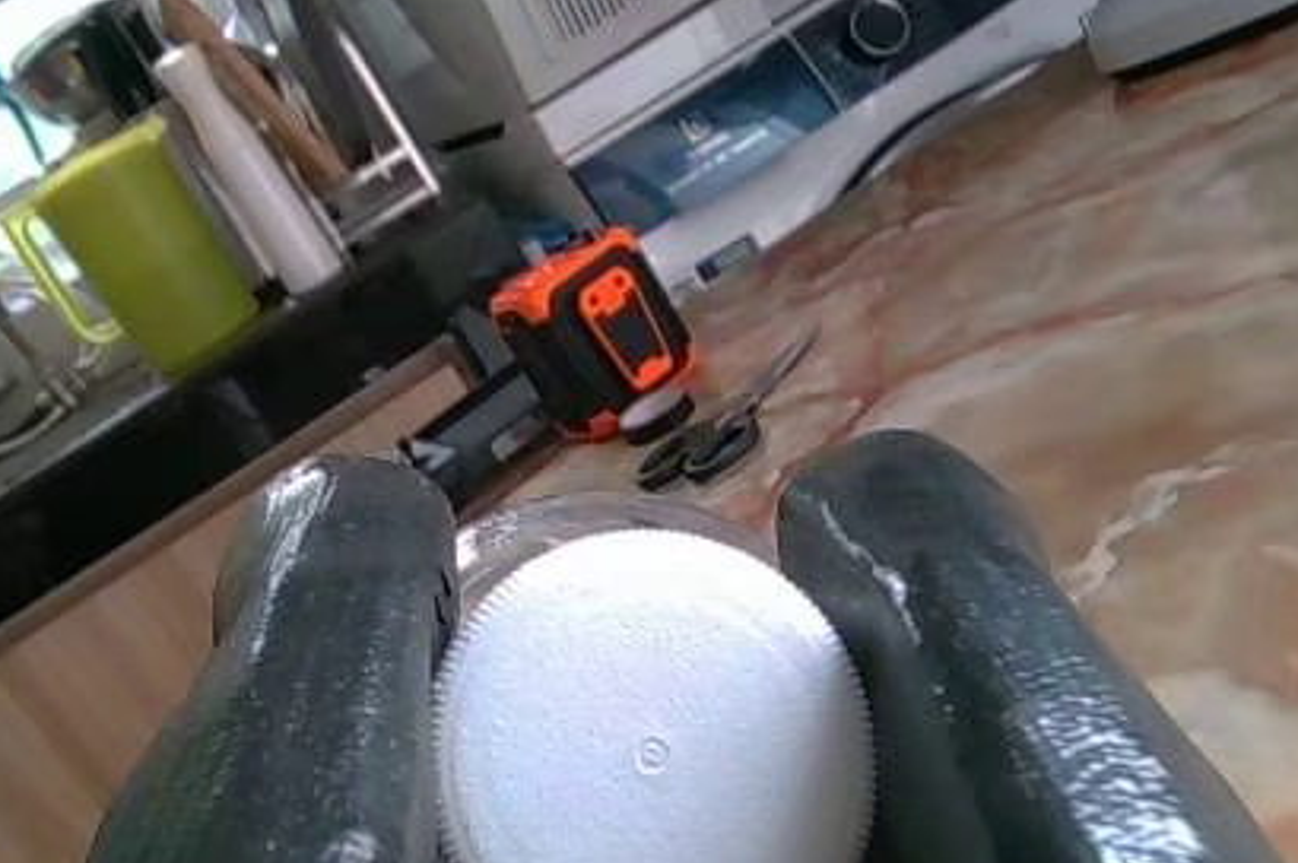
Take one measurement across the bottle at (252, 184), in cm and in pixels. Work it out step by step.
Actual size ~ 22.0 cm
Edge pixels: (162, 61), (323, 282)
Size in pixels = sqrt((323 - 162)**2 + (282 - 61)**2) = 273 px
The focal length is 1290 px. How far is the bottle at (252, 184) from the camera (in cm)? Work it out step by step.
Depth = focal length * actual size / size in pixels = 1290 * 22.0 / 273 = 104.0 cm
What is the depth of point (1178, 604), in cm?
32.1
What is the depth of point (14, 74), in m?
1.318
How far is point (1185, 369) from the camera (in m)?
0.426
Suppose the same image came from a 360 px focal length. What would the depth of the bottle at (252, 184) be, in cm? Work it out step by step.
Depth = focal length * actual size / size in pixels = 360 * 22.0 / 273 = 29.0 cm
